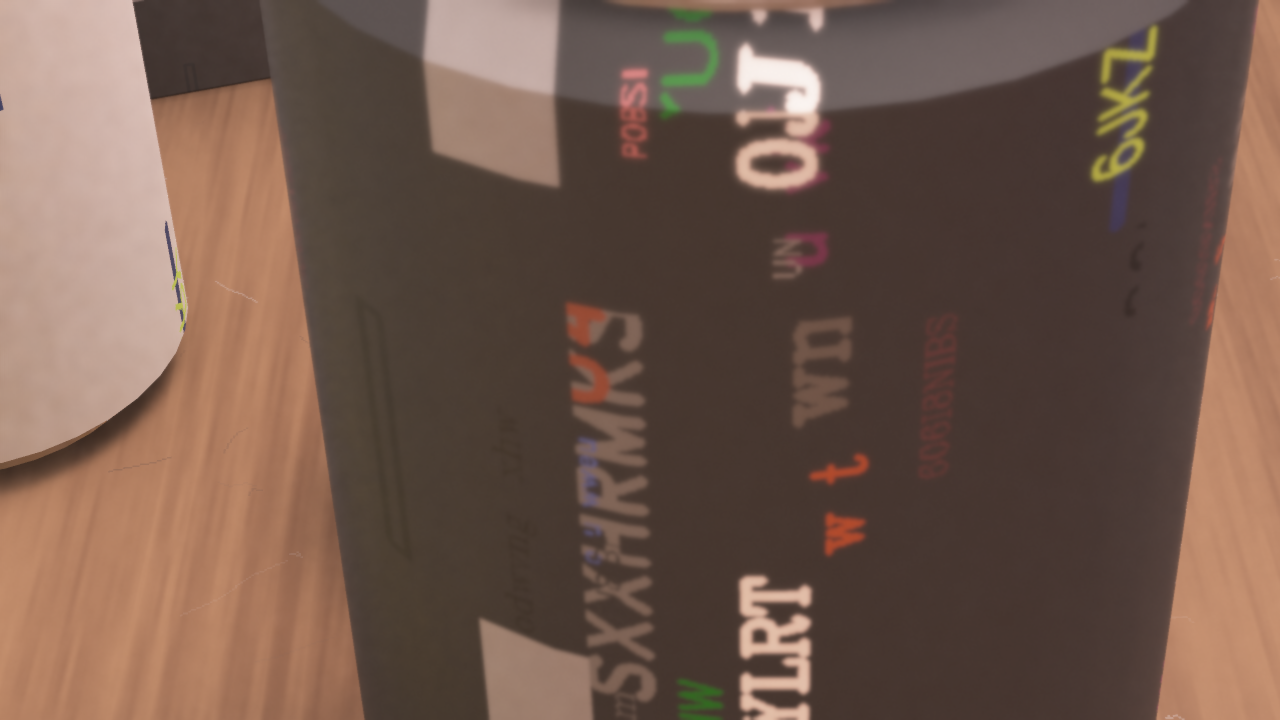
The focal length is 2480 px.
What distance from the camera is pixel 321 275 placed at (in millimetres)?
213

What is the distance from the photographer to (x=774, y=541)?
20.1 cm

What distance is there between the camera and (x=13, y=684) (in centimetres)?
31.8

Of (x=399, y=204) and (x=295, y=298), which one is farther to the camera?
(x=295, y=298)

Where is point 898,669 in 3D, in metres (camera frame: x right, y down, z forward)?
(0.022, 0.026, 0.212)

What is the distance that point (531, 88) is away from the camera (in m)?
0.178

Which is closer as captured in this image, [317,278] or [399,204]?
[399,204]

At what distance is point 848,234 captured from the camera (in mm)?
182

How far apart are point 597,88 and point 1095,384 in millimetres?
52

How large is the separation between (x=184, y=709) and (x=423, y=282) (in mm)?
134

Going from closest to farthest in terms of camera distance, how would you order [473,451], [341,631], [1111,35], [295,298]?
[1111,35] < [473,451] < [341,631] < [295,298]

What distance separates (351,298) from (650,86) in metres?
0.043

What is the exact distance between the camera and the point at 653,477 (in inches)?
7.80

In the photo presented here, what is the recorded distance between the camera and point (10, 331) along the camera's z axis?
332 mm

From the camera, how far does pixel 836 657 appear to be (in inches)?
8.25

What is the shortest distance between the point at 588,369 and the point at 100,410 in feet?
0.562

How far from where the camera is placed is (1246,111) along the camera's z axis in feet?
1.356

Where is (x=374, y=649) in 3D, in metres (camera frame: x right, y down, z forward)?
(-0.026, 0.028, 0.241)

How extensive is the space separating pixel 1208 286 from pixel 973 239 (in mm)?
38

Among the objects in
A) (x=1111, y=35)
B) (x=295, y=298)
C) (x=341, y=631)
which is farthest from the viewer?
(x=295, y=298)

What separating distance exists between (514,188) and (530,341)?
0.014 m

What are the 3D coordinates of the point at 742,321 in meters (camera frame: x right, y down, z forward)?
(0.008, -0.003, 0.187)

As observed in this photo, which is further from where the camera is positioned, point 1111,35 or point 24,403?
point 24,403
